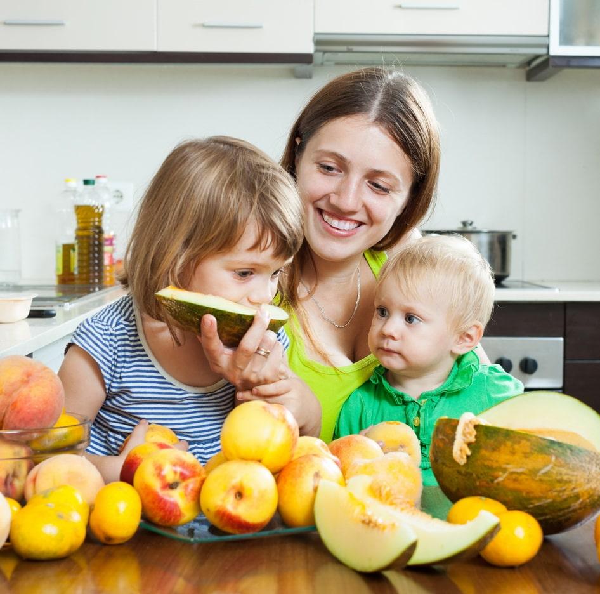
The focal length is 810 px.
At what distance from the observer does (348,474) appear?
737mm

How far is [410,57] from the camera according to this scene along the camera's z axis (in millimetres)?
3047

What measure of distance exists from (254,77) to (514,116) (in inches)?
41.8

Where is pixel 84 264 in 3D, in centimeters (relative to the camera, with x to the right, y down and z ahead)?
(-79, -12, 297)

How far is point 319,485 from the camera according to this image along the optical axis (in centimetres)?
66

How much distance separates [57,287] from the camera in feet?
9.21

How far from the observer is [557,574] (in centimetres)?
63

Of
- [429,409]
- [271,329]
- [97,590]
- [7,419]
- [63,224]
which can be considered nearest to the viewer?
[97,590]

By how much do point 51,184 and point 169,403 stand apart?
2245 millimetres

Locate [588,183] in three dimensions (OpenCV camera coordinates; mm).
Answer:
(1173, -462, 3275)

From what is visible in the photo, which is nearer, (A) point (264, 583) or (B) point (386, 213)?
(A) point (264, 583)

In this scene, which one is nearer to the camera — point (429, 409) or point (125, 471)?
point (125, 471)

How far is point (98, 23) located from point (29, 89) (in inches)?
22.6

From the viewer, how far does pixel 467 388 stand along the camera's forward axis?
1.44 metres

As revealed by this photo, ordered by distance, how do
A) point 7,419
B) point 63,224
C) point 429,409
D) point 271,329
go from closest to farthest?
point 7,419 < point 271,329 < point 429,409 < point 63,224

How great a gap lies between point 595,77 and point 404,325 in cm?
227

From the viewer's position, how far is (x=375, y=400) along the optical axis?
148cm

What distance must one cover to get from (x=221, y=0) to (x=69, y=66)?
0.77 m

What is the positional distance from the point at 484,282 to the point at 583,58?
173cm

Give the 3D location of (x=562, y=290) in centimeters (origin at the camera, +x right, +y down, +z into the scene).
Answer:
(87, -2, 269)

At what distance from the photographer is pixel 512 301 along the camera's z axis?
267cm

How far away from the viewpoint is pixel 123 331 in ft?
4.04

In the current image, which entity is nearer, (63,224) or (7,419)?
(7,419)
